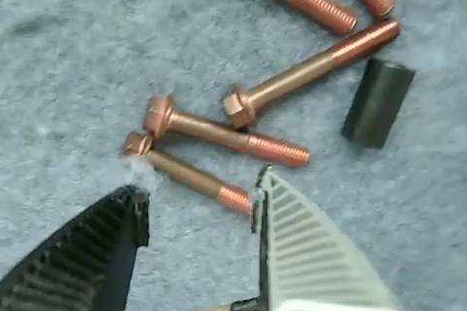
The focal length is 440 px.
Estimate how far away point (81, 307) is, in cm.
8.4
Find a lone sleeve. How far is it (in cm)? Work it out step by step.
Position in the image: (379, 101)
Endpoints: (360, 145), (393, 63)
Span in pixels = √((393 − 360)² + (145 − 63)²) = 88 px
Physical span ≈ 3.5 cm
Distance from the camera = focal length × physical span ÷ span in pixels = 440 × 3.5 ÷ 88 = 17.5 cm
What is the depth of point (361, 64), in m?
0.185
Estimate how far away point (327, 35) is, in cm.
18.2
